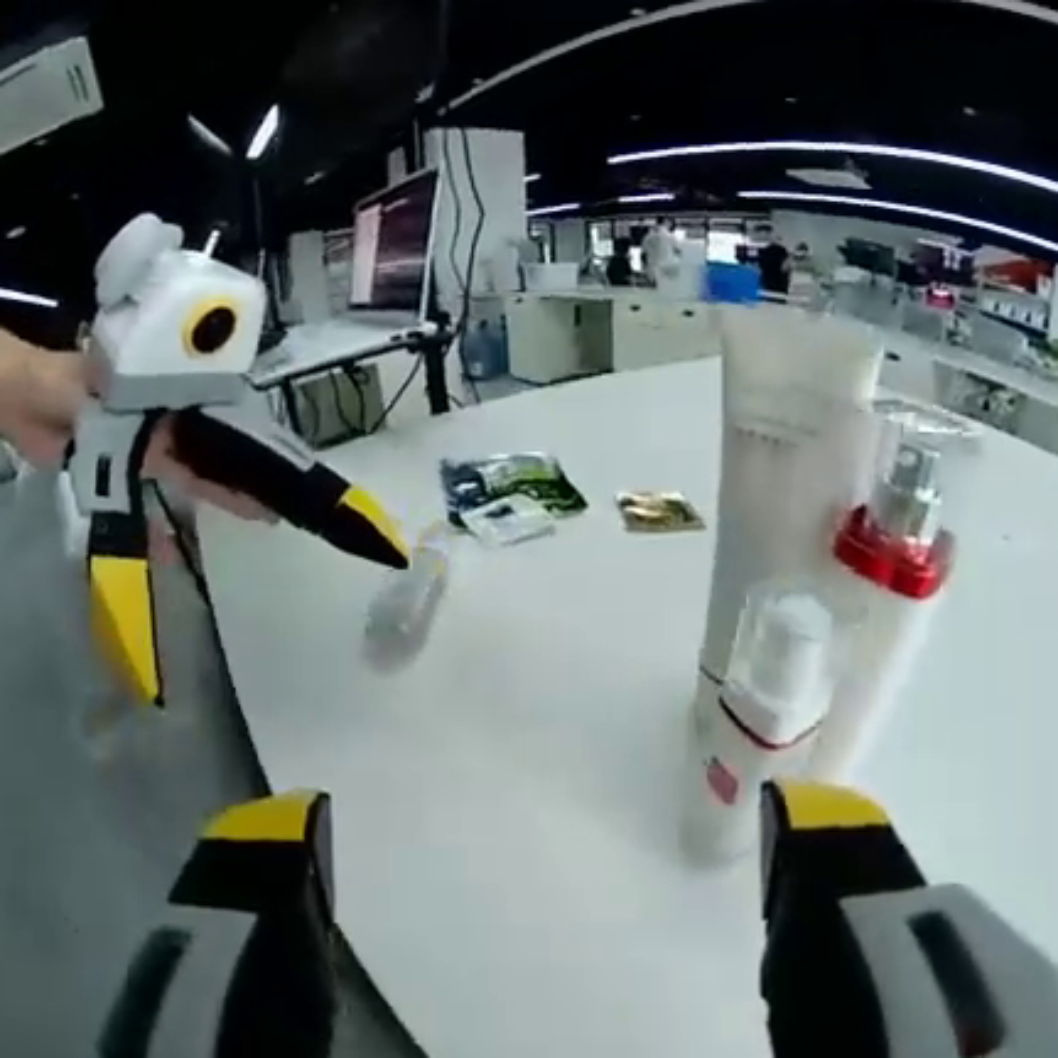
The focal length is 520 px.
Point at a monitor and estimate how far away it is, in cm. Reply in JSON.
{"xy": [393, 224], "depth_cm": 65.1}
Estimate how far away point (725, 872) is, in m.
0.170
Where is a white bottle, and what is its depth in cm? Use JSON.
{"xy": [772, 705], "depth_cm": 12.8}
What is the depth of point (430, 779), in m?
0.219
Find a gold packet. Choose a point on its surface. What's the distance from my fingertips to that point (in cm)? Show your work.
Where the fingertips would meet: at (589, 776), depth: about 12.8 cm
Gold packet: at (644, 509), depth: about 43.3 cm
Ahead = object depth - fingertip depth = 43.3 - 12.8 = 30.5 cm
Right of the fingertips: about 7.2 cm
Down from the fingertips: about -10.4 cm
Total distance = sqrt(ahead^2 + right^2 + down^2) = sqrt(30.5^2 + 7.2^2 + (-10.4)^2) = 33.0 cm
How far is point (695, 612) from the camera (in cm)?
31.4
